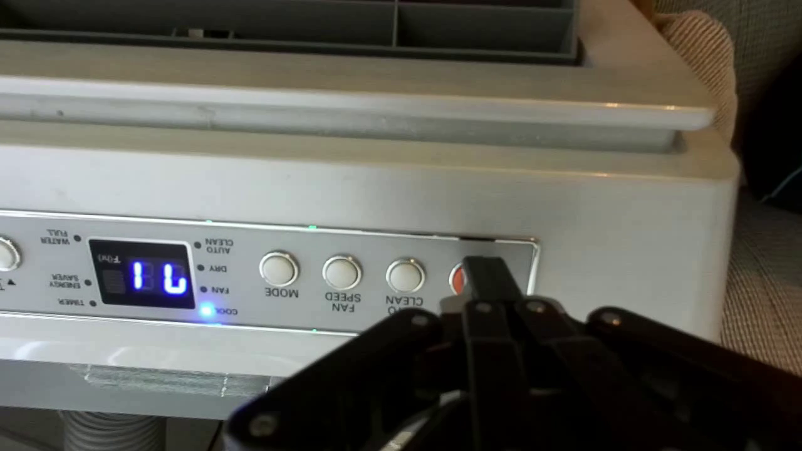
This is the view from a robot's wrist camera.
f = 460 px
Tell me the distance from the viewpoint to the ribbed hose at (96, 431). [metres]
about 0.606 m
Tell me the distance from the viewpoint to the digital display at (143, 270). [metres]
about 0.188 m
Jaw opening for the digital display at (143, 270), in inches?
about 1.5 in
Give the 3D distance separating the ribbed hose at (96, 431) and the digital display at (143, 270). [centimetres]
about 57.1 cm
